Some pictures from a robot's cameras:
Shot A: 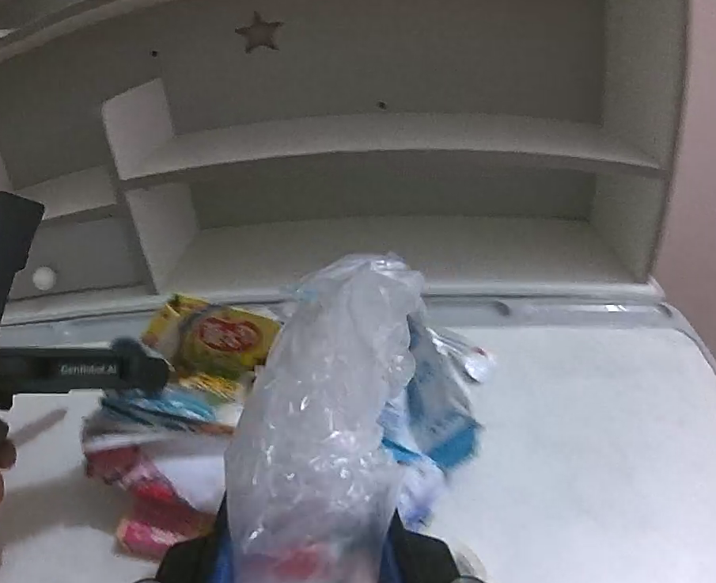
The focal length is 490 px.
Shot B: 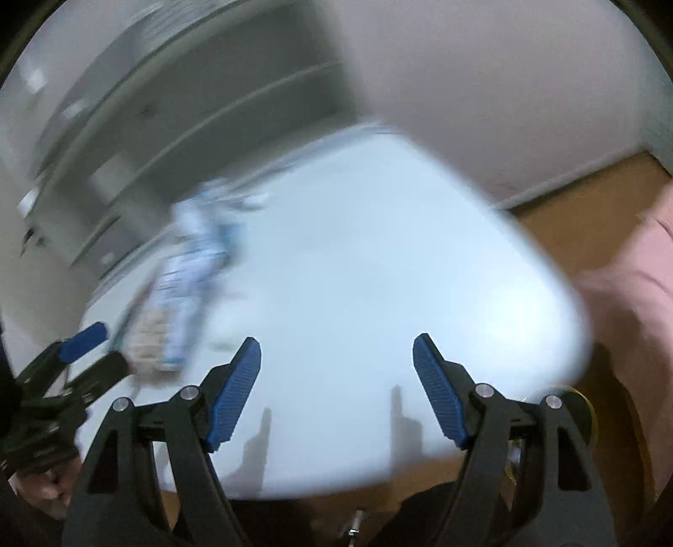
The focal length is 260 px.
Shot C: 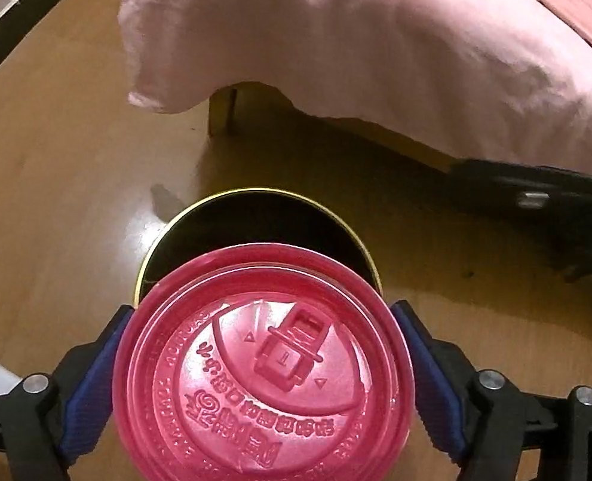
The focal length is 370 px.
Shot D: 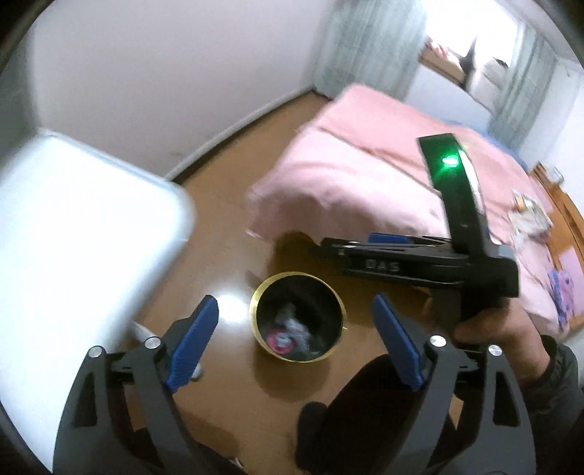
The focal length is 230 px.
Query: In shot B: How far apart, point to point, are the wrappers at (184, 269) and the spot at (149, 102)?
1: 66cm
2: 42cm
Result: 2
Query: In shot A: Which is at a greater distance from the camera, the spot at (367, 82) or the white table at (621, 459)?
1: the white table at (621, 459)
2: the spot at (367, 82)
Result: 2
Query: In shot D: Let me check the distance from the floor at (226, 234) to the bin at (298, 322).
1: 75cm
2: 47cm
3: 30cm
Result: 2
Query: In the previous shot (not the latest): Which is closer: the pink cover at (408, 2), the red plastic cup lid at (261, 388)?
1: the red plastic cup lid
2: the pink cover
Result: 1
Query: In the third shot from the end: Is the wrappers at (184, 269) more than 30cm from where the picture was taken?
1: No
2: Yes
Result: 1
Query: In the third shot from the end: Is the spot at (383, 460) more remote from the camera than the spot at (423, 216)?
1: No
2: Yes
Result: 1
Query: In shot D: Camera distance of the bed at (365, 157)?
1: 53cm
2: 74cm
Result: 2
